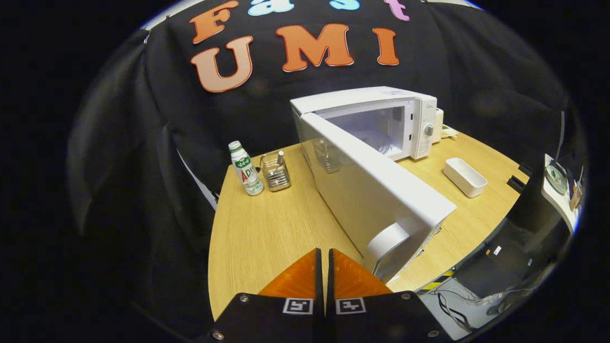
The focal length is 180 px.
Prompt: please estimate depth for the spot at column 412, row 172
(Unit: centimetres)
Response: Roughly 47.8 cm.

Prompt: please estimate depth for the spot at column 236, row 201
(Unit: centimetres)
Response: Roughly 54.2 cm.

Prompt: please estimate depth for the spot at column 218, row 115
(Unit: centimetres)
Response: Roughly 75.4 cm.

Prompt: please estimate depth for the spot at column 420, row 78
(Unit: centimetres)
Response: Roughly 75.8 cm.

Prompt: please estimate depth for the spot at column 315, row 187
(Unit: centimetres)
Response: Roughly 52.2 cm.

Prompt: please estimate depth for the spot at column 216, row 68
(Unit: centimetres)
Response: Roughly 61.0 cm.

